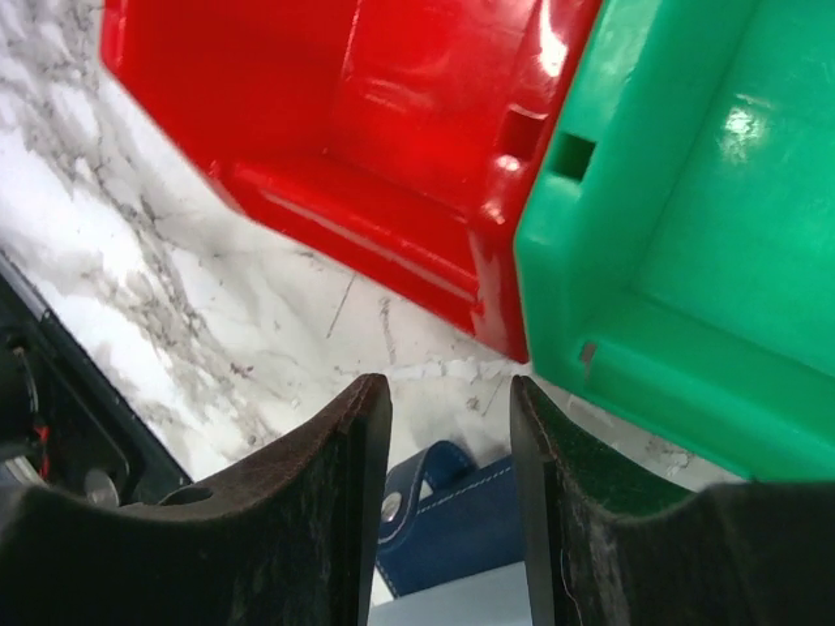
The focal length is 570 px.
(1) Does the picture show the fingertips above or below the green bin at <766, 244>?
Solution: below
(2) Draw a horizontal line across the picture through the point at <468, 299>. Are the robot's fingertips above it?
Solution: no
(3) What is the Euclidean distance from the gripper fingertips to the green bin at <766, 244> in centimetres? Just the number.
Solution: 9.1
